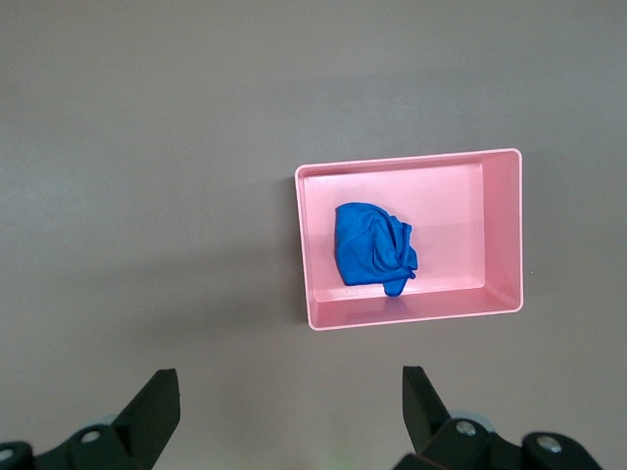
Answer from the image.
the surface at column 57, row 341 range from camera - 0.645 meters
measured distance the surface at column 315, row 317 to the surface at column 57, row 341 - 0.451 meters
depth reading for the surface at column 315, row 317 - 0.593 meters
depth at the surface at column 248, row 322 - 0.648 meters
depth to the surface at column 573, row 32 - 0.592 meters
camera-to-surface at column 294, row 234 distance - 0.629 meters
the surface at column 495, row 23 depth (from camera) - 0.587 meters
